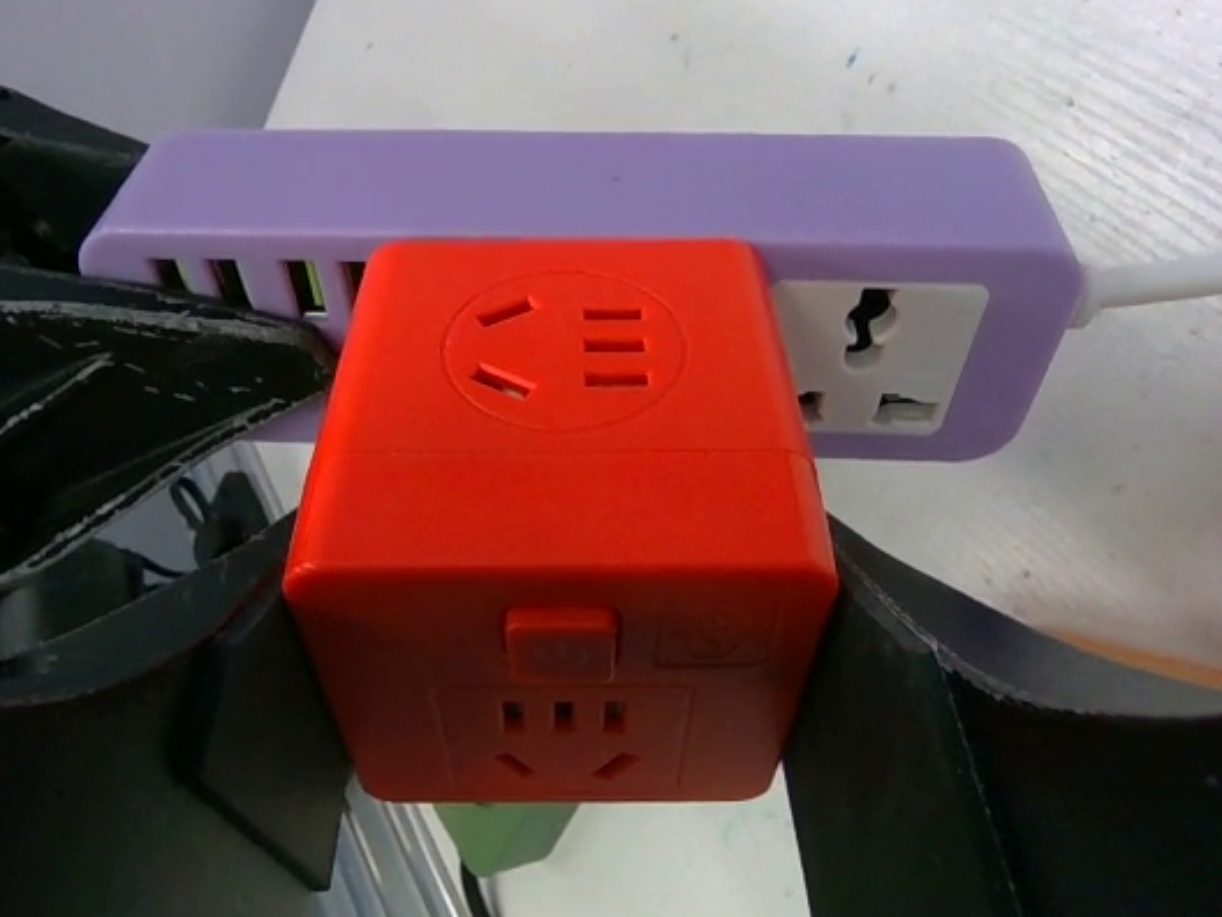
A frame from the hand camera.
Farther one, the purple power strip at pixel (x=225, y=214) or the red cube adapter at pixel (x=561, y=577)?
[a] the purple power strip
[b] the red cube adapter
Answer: [a] the purple power strip
